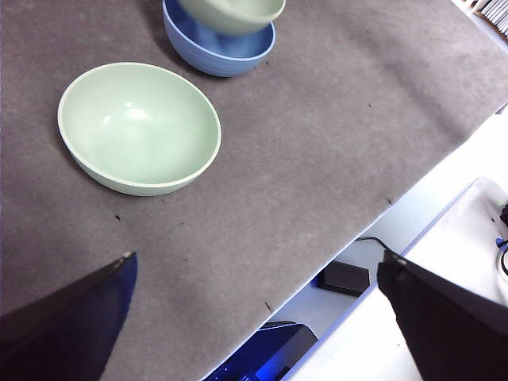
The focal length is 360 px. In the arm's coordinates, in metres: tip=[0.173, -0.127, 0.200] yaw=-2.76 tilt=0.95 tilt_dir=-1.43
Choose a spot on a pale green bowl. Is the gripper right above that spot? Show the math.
Pale green bowl: pixel (138, 126)
Spot straight below the gripper: (181, 347)
Gap right in the image ≈ -0.068 m
Gap up in the image ≈ 0.206 m
Image right, in the arm's axes = (cos(yaw), sin(yaw)) = (cos(-2.76), sin(-2.76)) = (-0.928, -0.372)
Image up, in the arm's axes = (-sin(yaw), cos(yaw)) = (0.372, -0.928)
Move = gap right × image right + gap up × image up = -0.068 × (-0.928, -0.372) + 0.206 × (0.372, -0.928) = (0.140, -0.166) m
Goal = tip + move = (0.173, -0.127) + (0.140, -0.166) = (0.313, -0.293) m
Distance to move = √(0.140² + (-0.166)²) = 0.217 m
Lined up (within 0.02 m)? 0.217 ≥ 0.02, so no
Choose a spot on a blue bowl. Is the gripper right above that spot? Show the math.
Blue bowl: pixel (210, 55)
Spot straight below the gripper: (181, 347)
Gap right in the image ≈ -0.007 m, after correcting for the viewing angle (in raw pixels, the point is right of the landing spot)
Gap up in the image ≈ 0.293 m
Image right, in the arm's axes = (cos(yaw), sin(yaw)) = (cos(-2.76), sin(-2.76)) = (-0.928, -0.372)
Image up, in the arm's axes = (-sin(yaw), cos(yaw)) = (0.372, -0.928)
Move = gap right × image right + gap up × image up = -0.007 × (-0.928, -0.372) + 0.293 × (0.372, -0.928) = (0.115, -0.269) m
Goal = tip + move = (0.173, -0.127) + (0.115, -0.269) = (0.288, -0.396) m
Distance to move = √(0.115² + (-0.269)²) = 0.293 m
Lined up (within 0.02 m)? 0.293 ≥ 0.02, so no
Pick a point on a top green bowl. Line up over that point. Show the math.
Top green bowl: pixel (235, 17)
Spot straight below the gripper: (181, 347)
Gap right in the image ≈ 0.011 m
Gap up in the image ≈ 0.329 m
Image right, in the arm's axes = (cos(yaw), sin(yaw)) = (cos(-2.76), sin(-2.76)) = (-0.928, -0.372)
Image up, in the arm's axes = (-sin(yaw), cos(yaw)) = (0.372, -0.928)
Move = gap right × image right + gap up × image up = 0.011 × (-0.928, -0.372) + 0.329 × (0.372, -0.928) = (0.112, -0.309) m
Goal = tip + move = (0.173, -0.127) + (0.112, -0.309) = (0.285, -0.436) m
Distance to move = √(0.112² + (-0.309)²) = 0.329 m
Lined up before the move (within 0.02 m)? 0.329 ≥ 0.02, so no
